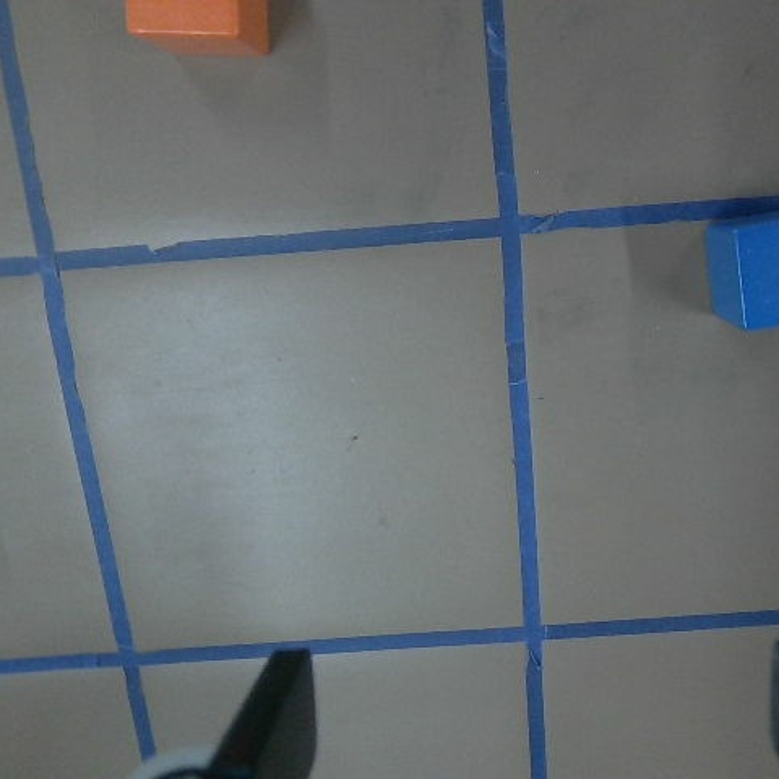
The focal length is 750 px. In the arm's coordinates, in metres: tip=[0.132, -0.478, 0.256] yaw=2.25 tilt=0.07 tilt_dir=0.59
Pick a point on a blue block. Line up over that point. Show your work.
Blue block: pixel (776, 263)
Spot straight below the gripper: (507, 411)
Error right in the picture ≈ 0.123 m
Error up in the picture ≈ 0.078 m
Picture right, in the arm's axes = (cos(yaw), sin(yaw)) = (cos(2.25), sin(2.25)) = (-0.628, 0.778)
Picture up, in the arm's axes = (-sin(yaw), cos(yaw)) = (-0.778, -0.628)
Move = error right · picture right + error up · picture up = 0.123 · (-0.628, 0.778) + 0.078 · (-0.778, -0.628) = (-0.138, 0.047) m
New position = tip + move = (0.132, -0.478) + (-0.138, 0.047) = (-0.006, -0.431) m
Length of the move = √((-0.138)² + 0.047²) = 0.146 m
Lined up before moving (within 0.02 m)? 0.146 ≥ 0.02, so no
